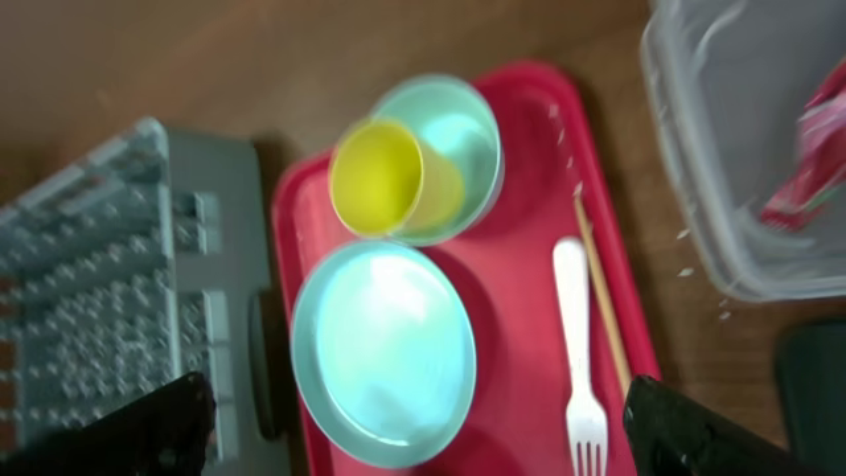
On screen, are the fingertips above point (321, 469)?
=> yes
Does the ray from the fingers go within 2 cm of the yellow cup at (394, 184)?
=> no
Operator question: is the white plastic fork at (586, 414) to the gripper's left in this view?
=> no
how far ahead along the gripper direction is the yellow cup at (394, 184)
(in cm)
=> 23.2 cm
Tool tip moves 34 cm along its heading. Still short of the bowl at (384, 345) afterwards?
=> no
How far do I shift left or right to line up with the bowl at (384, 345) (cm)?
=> 3.2 cm left
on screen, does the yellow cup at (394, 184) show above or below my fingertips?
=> above
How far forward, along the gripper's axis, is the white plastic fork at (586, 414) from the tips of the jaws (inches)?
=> 5.3 in
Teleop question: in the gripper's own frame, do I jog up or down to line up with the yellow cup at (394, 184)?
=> down
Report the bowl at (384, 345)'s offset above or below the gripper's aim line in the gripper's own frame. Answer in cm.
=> 16.7 cm down
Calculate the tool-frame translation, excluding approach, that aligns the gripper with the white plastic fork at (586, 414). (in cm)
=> 10.9 cm right, 15.1 cm down
